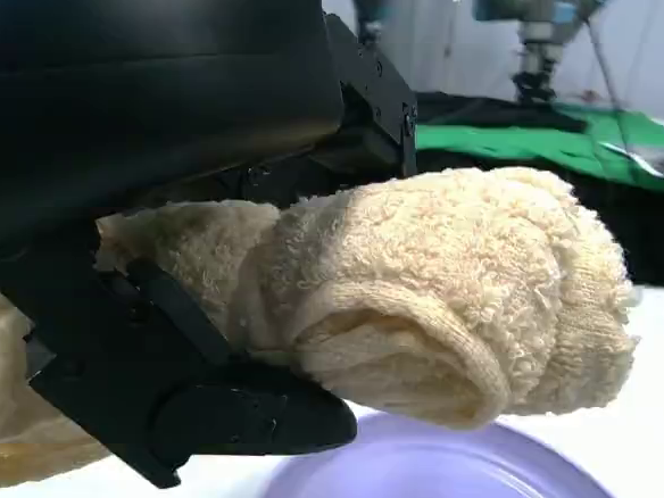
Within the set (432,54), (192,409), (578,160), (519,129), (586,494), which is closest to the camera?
(192,409)

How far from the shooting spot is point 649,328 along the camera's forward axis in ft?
1.392

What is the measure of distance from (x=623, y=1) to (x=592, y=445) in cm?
135.0

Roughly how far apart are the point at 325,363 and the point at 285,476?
0.185 m

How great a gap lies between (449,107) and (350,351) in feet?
3.297

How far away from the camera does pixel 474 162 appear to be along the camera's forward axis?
0.710 m

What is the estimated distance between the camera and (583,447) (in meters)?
0.292

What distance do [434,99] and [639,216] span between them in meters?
0.563

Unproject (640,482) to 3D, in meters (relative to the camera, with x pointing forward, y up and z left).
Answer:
(0.267, -0.145, -0.190)

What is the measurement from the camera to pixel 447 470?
265 mm

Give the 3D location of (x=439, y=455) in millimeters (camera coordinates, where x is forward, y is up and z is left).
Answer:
(274, -128, -66)

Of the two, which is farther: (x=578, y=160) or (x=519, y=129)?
(x=519, y=129)

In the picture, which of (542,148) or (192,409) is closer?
(192,409)

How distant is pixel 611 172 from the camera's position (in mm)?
680

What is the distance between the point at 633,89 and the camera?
48.48 inches

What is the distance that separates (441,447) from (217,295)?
0.235m

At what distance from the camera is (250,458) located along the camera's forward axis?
283mm

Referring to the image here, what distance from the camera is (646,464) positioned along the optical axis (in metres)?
0.278

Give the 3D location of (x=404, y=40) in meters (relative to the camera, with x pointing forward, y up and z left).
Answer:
(1.255, 0.596, -0.205)

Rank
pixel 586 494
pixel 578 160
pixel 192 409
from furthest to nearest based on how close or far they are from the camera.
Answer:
pixel 578 160 > pixel 586 494 > pixel 192 409

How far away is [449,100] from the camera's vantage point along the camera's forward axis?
1072 mm

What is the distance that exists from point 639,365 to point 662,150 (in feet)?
1.946
